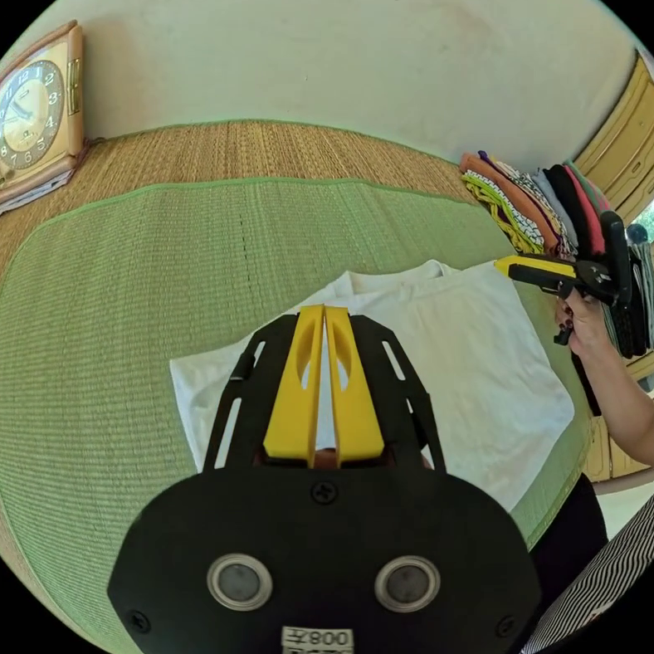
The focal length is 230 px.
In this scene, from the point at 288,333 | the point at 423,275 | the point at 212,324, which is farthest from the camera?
the point at 423,275

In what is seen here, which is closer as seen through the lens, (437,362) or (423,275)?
(437,362)

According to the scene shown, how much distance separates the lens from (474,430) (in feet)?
0.86

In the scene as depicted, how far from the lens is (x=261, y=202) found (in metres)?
0.32

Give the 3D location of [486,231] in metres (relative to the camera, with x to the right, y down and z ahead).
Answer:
(0.430, -0.252, 0.507)

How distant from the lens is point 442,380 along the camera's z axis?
27.8cm

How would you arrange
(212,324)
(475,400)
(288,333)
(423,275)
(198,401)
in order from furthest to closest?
(423,275) → (475,400) → (212,324) → (198,401) → (288,333)

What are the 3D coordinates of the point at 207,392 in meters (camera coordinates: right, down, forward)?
(-0.113, 0.063, 0.201)

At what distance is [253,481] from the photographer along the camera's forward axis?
0.05 meters

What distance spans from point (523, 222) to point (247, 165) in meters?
0.74

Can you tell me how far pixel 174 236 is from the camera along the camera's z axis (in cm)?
25.9

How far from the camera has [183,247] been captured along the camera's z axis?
0.26 m

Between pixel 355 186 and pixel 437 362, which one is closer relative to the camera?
pixel 437 362

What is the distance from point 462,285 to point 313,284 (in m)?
0.27

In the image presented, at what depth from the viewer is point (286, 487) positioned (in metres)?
0.05

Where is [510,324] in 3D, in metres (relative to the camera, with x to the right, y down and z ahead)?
(0.357, -0.002, 0.371)

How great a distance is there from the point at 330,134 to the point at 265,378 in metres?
0.64

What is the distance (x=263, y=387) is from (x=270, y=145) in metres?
0.51

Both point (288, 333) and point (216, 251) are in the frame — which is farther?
point (216, 251)

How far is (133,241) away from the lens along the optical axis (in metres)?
0.24

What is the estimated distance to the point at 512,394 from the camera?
0.30 meters

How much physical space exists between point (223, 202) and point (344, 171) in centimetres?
25.7

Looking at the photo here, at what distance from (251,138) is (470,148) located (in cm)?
78.2
